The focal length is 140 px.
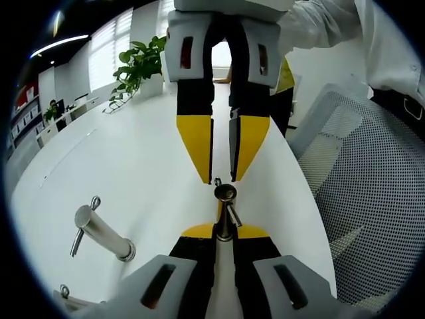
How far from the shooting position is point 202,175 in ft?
0.302

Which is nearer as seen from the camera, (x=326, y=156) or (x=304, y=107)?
(x=326, y=156)

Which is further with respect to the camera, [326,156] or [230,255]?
[326,156]

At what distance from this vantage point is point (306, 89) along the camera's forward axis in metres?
1.486

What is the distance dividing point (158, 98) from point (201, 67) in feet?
2.120

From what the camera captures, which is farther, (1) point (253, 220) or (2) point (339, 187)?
(2) point (339, 187)

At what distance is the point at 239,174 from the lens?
0.319 ft

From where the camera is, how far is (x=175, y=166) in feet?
0.633

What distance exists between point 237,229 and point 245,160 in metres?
0.050

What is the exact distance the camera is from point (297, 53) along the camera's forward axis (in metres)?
1.142

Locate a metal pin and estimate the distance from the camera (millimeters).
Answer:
[225, 196], 85 millimeters

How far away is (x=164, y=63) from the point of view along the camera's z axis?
6.7cm

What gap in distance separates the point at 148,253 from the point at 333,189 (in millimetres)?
296

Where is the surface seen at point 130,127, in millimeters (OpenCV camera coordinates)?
(-247, -93, 309)

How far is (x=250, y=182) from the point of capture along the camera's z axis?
0.566 ft

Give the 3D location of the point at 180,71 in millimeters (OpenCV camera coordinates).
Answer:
(-25, -54, 69)

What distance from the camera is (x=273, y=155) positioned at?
0.224 meters

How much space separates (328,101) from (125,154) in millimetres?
385
